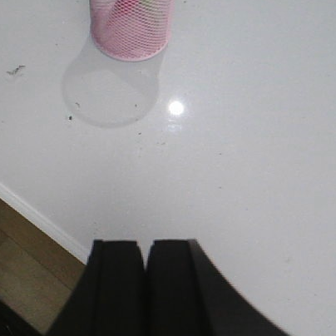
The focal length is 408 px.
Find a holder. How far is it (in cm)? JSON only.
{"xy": [130, 16], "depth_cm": 35.2}
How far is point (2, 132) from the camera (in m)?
0.367
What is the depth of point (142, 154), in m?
0.364
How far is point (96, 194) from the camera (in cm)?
34.5
